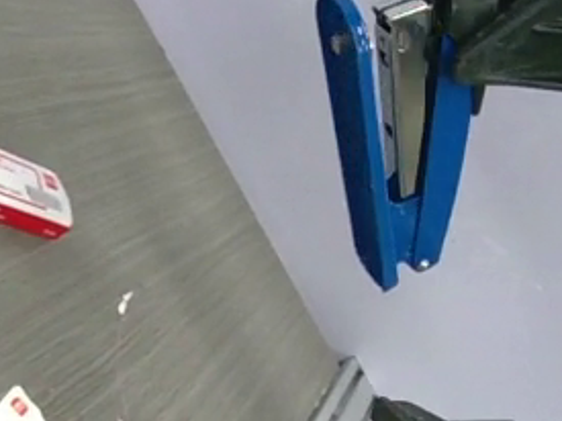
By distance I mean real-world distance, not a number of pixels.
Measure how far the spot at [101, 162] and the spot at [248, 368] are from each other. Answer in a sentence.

From the spot at [101, 162] to the spot at [248, 368] it is 18.1 centimetres.

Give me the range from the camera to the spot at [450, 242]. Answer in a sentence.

The spot at [450, 242] has a depth from the camera of 79.3 centimetres.

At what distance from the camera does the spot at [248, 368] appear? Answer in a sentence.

The estimated depth of the spot at [248, 368] from the camera is 63.3 centimetres.

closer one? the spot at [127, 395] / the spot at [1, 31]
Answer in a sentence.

Of the spot at [127, 395] and the spot at [1, 31], the lower depth value goes to the spot at [127, 395].

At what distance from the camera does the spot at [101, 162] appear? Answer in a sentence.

The photo places the spot at [101, 162] at a depth of 58.5 centimetres.

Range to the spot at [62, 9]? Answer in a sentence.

The spot at [62, 9] lies at roughly 65.0 centimetres from the camera.

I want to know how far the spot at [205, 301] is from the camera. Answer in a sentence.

The distance from the camera to the spot at [205, 301] is 62.4 centimetres.

